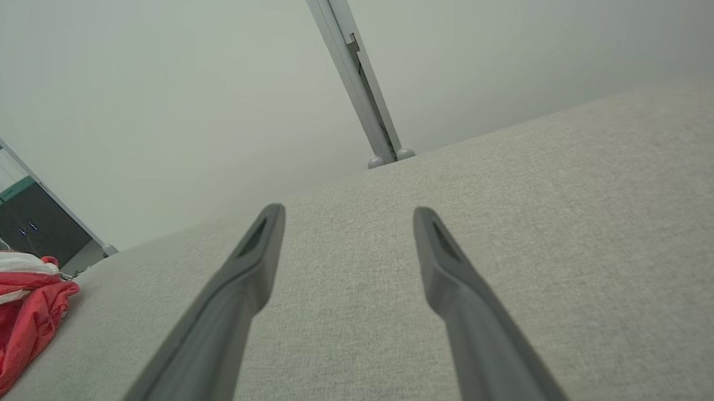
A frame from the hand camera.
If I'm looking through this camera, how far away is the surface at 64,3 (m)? Roughly 0.640 m from the viewpoint.
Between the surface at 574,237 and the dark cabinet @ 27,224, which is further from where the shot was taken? I think the dark cabinet @ 27,224.
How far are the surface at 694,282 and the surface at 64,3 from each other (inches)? About 40.1 in.
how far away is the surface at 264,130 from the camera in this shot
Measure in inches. 29.2 in from the camera.
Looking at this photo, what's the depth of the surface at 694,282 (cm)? Its depth is about 17.3 cm.
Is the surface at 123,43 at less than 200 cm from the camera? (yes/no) Yes.
